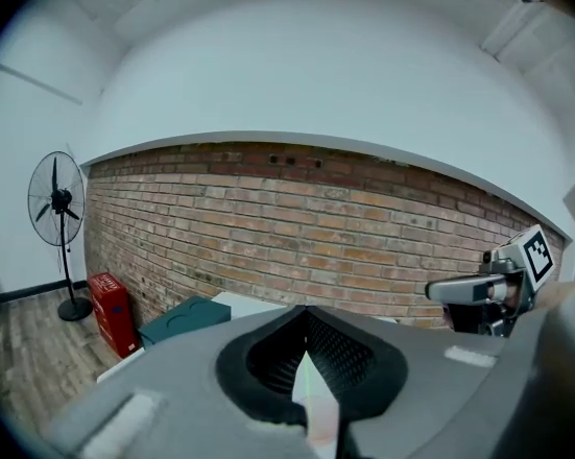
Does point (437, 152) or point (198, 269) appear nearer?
point (437, 152)

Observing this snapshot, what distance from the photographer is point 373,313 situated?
0.584m

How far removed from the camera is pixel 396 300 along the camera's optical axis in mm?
565

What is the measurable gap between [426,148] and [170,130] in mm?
1088

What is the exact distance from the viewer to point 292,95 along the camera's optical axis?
491 millimetres

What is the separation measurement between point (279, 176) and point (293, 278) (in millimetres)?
433

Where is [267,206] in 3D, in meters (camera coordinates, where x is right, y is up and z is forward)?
(-0.084, 0.099, 0.661)

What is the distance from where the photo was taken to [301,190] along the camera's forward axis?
2.087 ft

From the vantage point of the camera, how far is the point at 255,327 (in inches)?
2.88

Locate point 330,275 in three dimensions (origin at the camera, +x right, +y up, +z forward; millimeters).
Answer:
(175, -192, 618)

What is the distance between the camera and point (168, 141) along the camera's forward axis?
0.642 metres

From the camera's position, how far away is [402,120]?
425 millimetres

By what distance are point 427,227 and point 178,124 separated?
47.88 inches

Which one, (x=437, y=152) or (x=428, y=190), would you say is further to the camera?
(x=428, y=190)

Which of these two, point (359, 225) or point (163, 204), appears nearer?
point (359, 225)

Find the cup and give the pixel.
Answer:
(320, 427)

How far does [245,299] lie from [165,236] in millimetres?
578

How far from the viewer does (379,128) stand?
44.4cm
